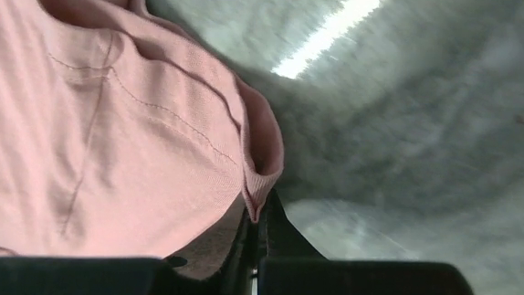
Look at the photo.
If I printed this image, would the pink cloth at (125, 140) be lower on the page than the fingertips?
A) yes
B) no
B

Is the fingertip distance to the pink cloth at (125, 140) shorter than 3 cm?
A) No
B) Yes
A

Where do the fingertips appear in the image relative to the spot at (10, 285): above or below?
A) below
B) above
B

